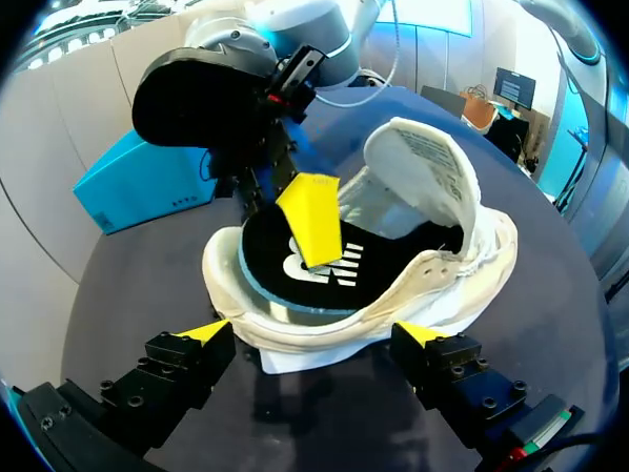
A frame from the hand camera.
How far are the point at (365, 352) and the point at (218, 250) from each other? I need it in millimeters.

144 mm

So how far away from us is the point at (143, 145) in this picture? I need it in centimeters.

22.9 cm

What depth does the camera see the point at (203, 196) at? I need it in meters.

0.323 m

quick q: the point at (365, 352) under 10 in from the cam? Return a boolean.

true

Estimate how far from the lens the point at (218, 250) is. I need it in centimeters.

10.9 cm

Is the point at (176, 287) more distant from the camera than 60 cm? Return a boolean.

false

